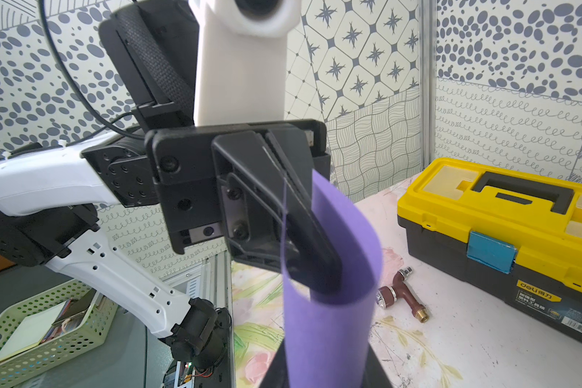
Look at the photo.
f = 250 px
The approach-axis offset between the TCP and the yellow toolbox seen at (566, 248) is two hundred twelve millimetres.
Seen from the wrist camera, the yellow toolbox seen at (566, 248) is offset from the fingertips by three hundred thirty millimetres right.
